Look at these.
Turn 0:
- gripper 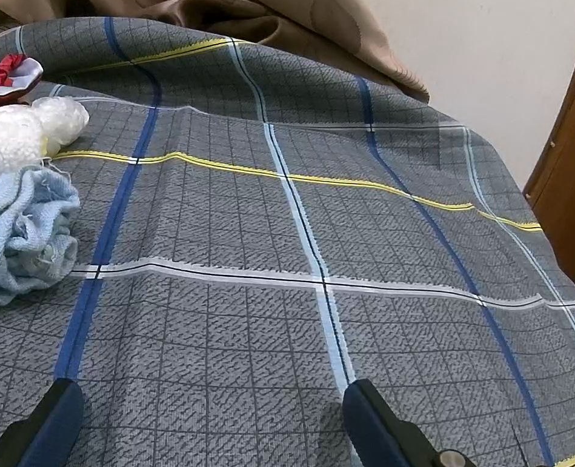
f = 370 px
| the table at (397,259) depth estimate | 20.9 centimetres |
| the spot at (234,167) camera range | 25.6 centimetres |
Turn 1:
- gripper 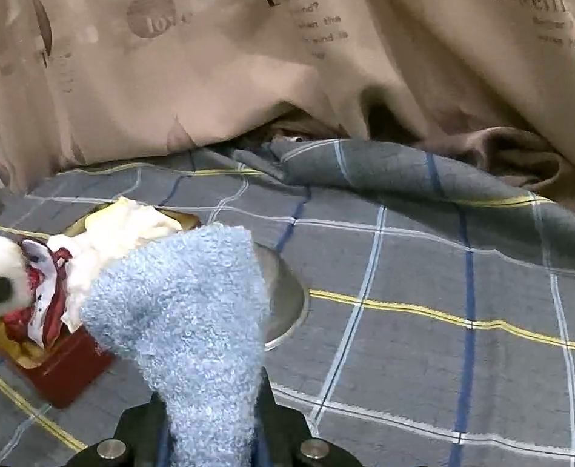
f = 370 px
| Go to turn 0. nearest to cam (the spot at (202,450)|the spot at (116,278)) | The spot at (202,450) |
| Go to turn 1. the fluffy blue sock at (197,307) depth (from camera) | 9.6 centimetres |
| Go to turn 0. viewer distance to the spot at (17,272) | 11.2 centimetres |
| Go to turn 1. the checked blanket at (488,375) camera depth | 24.8 centimetres |
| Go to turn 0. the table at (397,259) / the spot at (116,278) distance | 15.1 centimetres |
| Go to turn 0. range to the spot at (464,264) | 22.8 centimetres |
